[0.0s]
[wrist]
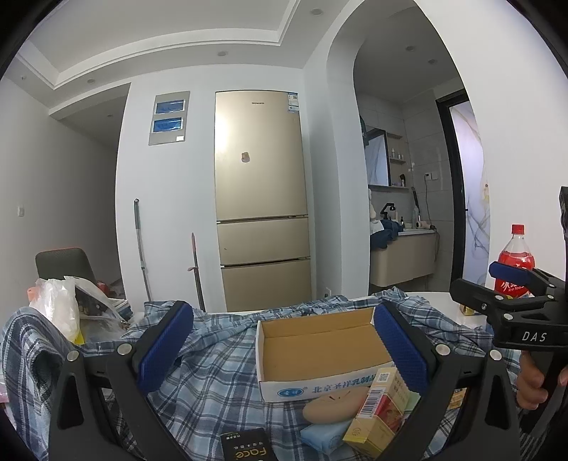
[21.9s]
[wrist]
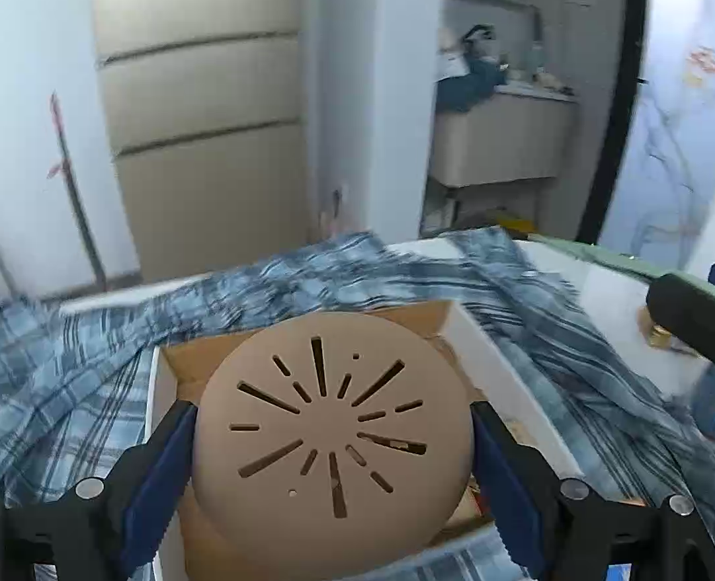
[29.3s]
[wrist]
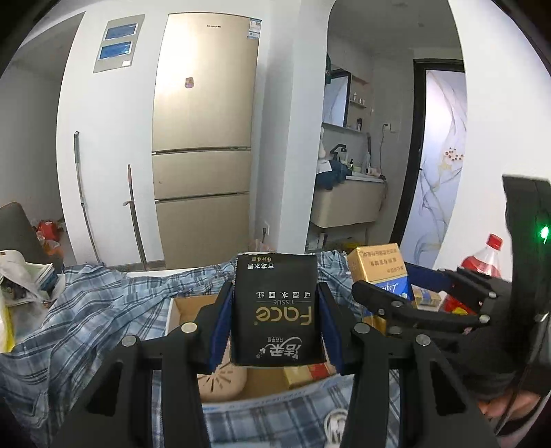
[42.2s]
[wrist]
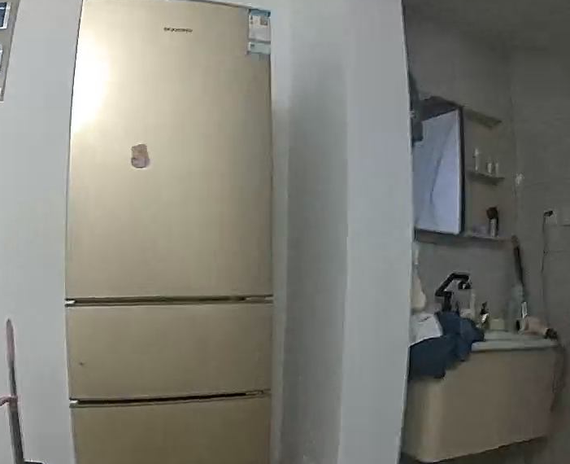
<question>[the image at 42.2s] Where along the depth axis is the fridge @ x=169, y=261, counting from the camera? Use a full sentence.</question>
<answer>The fridge @ x=169, y=261 has a depth from the camera of 1.202 meters.</answer>
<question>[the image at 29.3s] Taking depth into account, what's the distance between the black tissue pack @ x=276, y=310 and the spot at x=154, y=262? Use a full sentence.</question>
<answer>From the black tissue pack @ x=276, y=310 to the spot at x=154, y=262 it is 1.743 meters.</answer>
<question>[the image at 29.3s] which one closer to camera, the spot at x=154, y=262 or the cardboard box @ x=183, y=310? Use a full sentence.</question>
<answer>Of the cardboard box @ x=183, y=310 and the spot at x=154, y=262, the one nearer the lens is the cardboard box @ x=183, y=310.</answer>
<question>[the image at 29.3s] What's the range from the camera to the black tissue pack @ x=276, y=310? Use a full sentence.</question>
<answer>The depth of the black tissue pack @ x=276, y=310 is 0.104 meters.</answer>
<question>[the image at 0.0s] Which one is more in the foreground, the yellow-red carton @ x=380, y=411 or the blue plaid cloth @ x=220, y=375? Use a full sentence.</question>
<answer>Of the two, the yellow-red carton @ x=380, y=411 and the blue plaid cloth @ x=220, y=375, the one nearest the camera is the yellow-red carton.</answer>
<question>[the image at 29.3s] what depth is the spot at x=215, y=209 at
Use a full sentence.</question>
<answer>The camera sees the spot at x=215, y=209 at a depth of 1.123 meters.</answer>
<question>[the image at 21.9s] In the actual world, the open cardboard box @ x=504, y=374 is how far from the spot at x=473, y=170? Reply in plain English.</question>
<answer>Straight-line distance, the open cardboard box @ x=504, y=374 to the spot at x=473, y=170: 1.381 meters.</answer>
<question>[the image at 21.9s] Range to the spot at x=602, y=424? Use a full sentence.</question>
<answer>The camera is separated from the spot at x=602, y=424 by 0.270 meters.</answer>
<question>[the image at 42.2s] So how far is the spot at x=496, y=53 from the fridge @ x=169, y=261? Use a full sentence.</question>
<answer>The actual distance between the spot at x=496, y=53 and the fridge @ x=169, y=261 is close to 2.128 meters.</answer>
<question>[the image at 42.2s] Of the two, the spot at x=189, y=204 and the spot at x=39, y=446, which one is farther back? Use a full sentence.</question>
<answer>In terms of distance to the camera, between the spot at x=189, y=204 and the spot at x=39, y=446 the larger belongs to the spot at x=39, y=446.</answer>
